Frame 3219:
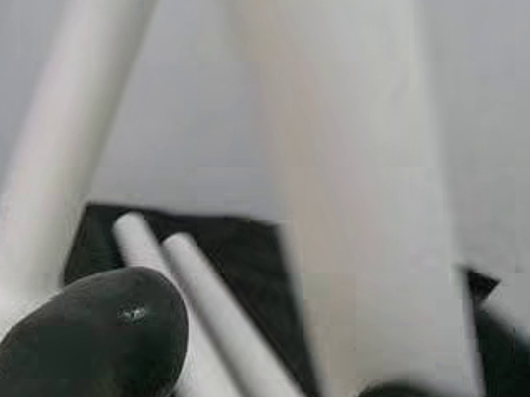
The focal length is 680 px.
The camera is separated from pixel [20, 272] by 30.8 cm.
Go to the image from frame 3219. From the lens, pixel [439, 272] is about 14.3 cm away.
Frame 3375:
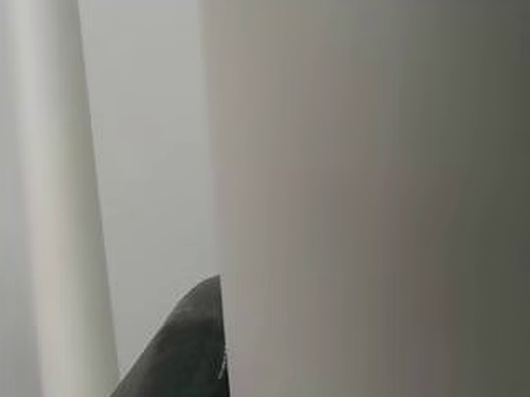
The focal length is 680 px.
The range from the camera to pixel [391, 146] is 5.3 cm.
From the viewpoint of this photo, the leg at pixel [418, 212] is 5.4 cm away.
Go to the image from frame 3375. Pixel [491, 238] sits 5.4 cm from the camera.
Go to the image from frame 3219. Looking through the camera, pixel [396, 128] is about 14.2 cm away.
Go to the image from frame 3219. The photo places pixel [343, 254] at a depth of 14.3 cm.
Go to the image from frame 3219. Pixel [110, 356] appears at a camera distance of 7.6 cm.
